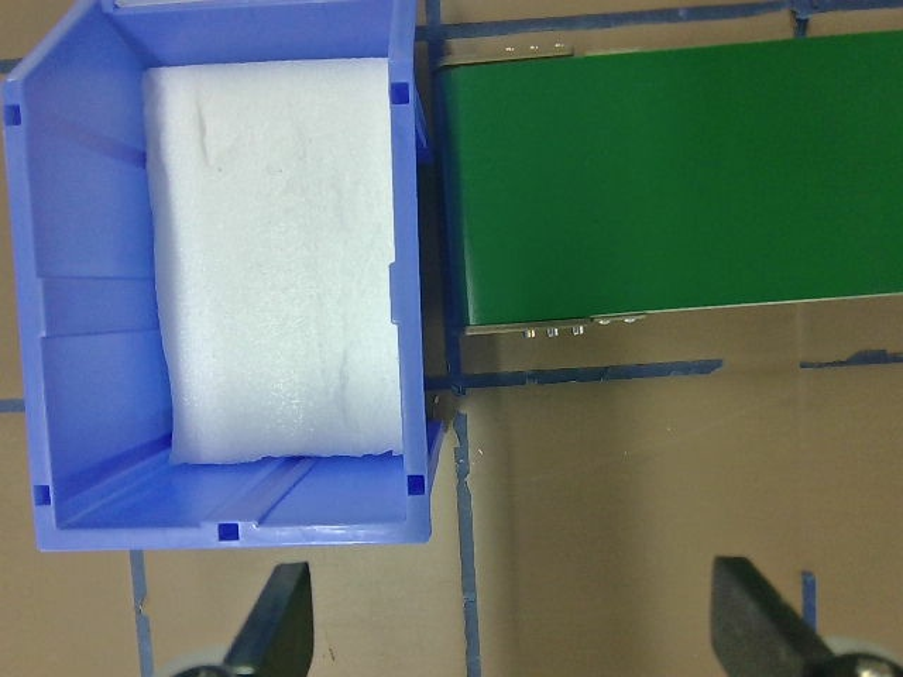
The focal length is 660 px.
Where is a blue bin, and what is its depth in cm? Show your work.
Position in the image: (107, 492)
Opposite edges: (18, 284), (418, 261)
Apparent span = sqrt((418 - 18)^2 + (284 - 261)^2) = 401 px
True span ≈ 21.5 cm
Depth = focal length * true span / apparent span = 660 * 21.5 / 401 = 35.4 cm
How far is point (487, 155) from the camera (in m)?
0.397
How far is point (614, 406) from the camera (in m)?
0.465
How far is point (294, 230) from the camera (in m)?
0.440
